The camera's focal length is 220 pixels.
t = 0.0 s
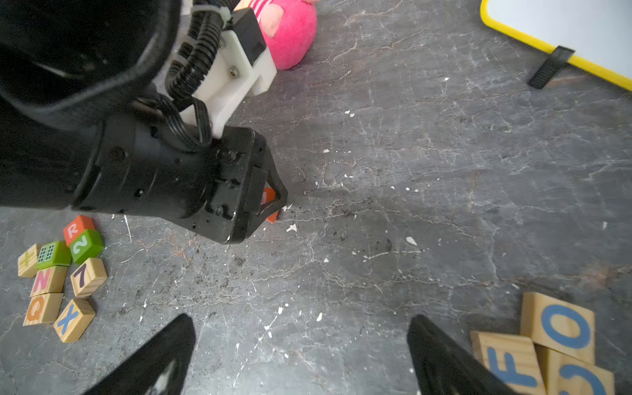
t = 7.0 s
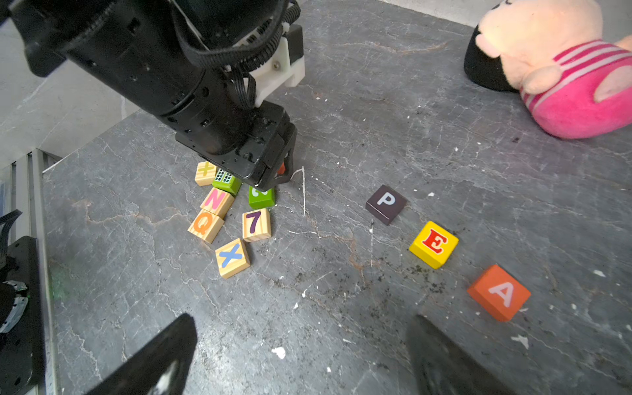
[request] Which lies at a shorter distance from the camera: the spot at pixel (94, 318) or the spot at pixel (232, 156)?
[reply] The spot at pixel (232, 156).
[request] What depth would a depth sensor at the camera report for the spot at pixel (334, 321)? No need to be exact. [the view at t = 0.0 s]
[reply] 189 mm.
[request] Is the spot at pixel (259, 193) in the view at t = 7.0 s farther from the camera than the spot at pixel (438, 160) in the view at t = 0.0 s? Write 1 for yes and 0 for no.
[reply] 1
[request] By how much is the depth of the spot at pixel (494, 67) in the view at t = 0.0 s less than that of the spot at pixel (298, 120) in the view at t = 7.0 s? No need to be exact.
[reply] 103 mm.
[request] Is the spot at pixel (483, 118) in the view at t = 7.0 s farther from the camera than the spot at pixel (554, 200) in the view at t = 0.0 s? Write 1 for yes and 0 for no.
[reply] 1
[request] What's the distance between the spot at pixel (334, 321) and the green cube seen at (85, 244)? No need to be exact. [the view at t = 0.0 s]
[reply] 311 mm.
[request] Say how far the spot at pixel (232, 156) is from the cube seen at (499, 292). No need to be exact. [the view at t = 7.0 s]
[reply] 245 mm.
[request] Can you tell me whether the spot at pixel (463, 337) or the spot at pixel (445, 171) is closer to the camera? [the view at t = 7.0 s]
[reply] The spot at pixel (463, 337).
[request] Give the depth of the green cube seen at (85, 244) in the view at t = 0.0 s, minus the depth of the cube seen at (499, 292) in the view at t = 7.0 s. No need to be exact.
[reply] 92 mm.
